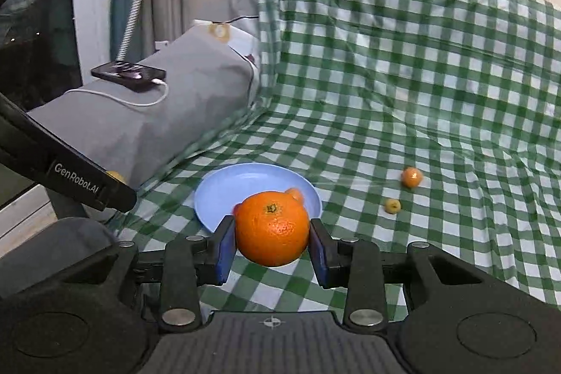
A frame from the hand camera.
Would the checked cloth near (393,65) be on the right or left hand side of a person looking over the camera's shoulder?
right

Say the phone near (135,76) is blown leftward. Does it drift toward the middle or the edge of the image?
the edge

Relative to the phone, does the orange fruit near (272,222) belong to the foreground or the background of the shot?
the foreground

Going left to right through the image, is the orange fruit near (272,222) the first of the orange fruit near (272,222) and the phone you would count?
no

